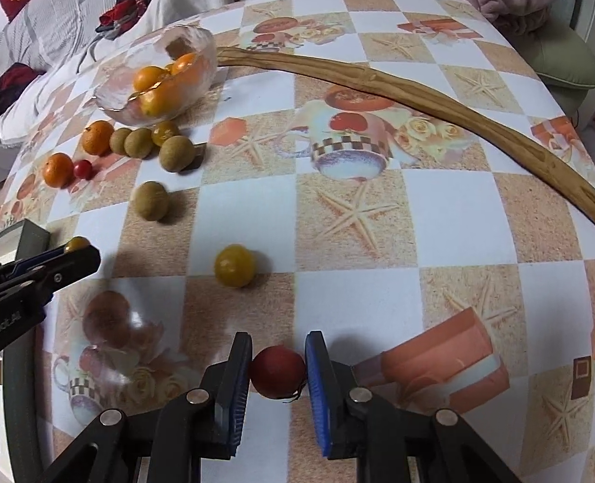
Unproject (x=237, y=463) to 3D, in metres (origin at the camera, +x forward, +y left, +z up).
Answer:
(0.116, 0.030, -0.116)

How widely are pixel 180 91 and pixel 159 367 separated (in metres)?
0.206

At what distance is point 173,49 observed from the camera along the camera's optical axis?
0.836ft

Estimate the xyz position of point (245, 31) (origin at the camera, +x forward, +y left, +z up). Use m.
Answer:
(0.280, 0.057, 0.260)

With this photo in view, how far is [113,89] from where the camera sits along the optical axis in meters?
0.225

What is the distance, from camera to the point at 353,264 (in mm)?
151

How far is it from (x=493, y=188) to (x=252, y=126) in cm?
17.4

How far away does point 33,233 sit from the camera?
18.7 centimetres

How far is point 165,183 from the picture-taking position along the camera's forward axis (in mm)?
198

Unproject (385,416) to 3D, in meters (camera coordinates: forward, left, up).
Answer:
(0.062, -0.024, -0.044)

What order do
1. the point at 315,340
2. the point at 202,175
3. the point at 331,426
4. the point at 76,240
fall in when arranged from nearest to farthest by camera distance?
the point at 331,426 → the point at 315,340 → the point at 76,240 → the point at 202,175

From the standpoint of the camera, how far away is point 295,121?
7.82 inches

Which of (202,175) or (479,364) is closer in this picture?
(479,364)

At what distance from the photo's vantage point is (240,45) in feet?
0.876

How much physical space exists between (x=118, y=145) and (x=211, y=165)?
0.328ft

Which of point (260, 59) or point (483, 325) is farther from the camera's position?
point (260, 59)

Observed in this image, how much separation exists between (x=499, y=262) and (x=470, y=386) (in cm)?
7.0

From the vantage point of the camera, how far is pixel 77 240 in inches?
5.74

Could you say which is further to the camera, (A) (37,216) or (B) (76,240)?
(A) (37,216)

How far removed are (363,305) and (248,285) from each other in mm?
62

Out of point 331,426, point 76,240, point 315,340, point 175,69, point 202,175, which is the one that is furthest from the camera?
point 175,69

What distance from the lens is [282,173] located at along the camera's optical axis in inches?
7.14

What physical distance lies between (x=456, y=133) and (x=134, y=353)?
0.857ft
